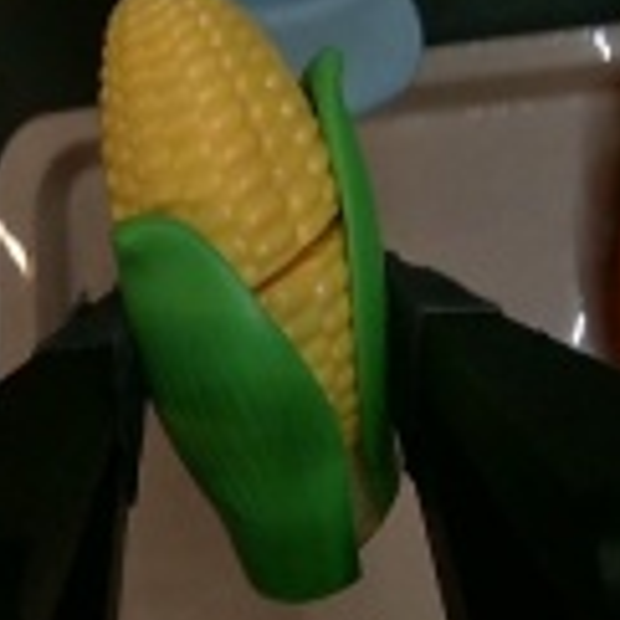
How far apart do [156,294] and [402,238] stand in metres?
0.168

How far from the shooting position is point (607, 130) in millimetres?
264

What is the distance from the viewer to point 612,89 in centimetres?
26.1

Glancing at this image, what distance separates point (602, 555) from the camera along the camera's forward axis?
0.077 metres

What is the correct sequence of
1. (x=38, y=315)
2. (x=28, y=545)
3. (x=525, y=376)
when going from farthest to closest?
1. (x=38, y=315)
2. (x=525, y=376)
3. (x=28, y=545)

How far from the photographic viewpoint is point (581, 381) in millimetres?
100

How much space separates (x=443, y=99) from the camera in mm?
261

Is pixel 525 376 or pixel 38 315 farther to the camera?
pixel 38 315

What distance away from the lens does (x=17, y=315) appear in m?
0.262

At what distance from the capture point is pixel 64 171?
0.265 meters

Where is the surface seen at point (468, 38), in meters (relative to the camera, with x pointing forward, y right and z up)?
(0.262, 0.051, 0.066)

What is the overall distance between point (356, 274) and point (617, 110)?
0.174 m

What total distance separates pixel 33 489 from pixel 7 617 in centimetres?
1.3

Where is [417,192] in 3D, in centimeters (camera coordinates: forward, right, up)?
(26.8, 3.5, 2.9)

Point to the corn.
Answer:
(248, 248)

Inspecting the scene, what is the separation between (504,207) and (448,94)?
0.110 feet

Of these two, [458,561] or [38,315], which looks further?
[38,315]

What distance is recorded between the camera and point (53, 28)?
0.268 meters
